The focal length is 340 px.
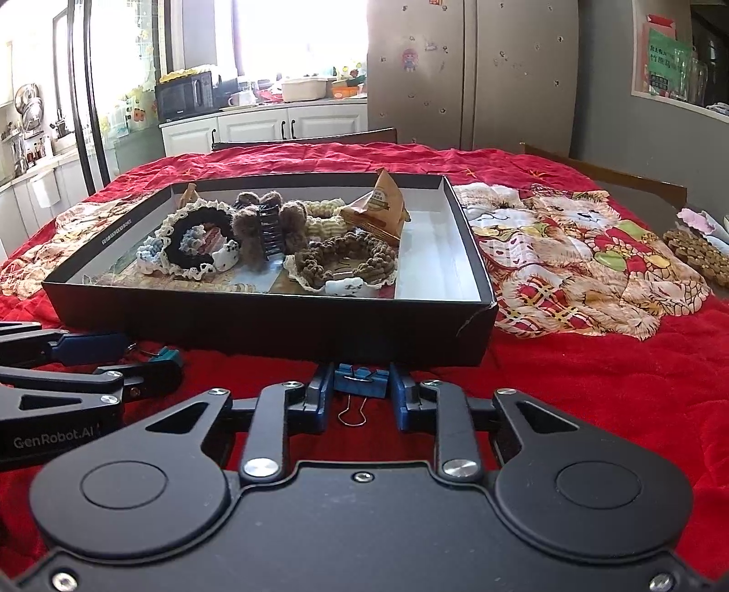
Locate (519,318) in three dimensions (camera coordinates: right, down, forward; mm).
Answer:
(98, 20, 197)

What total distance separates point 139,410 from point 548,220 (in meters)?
0.40

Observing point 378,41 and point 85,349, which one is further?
point 378,41

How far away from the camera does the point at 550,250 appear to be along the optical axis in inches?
10.58

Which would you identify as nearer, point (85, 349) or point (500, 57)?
point (85, 349)

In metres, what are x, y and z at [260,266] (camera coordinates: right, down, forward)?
(-0.076, -0.015, 0.245)

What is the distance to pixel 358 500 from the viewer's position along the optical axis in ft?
0.16

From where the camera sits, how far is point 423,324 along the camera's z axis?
15.3cm

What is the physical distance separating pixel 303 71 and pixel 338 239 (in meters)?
2.13

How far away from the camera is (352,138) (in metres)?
0.73

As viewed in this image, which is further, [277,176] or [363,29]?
[363,29]

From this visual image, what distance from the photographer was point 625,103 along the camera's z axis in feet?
2.70

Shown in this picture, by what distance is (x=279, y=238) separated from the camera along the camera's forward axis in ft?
0.78

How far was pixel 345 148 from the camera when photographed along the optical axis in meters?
0.56

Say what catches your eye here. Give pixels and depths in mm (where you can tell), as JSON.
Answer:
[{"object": "brown beaded mat", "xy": [693, 255]}, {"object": "blue binder clip", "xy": [360, 381], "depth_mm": 141}, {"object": "bear-print cloth", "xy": [570, 255], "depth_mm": 266}, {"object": "box", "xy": [274, 324], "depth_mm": 163}]

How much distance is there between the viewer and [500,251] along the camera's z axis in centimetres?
27.0

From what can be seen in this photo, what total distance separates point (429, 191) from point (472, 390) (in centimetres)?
22.6

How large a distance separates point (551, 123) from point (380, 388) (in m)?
1.50
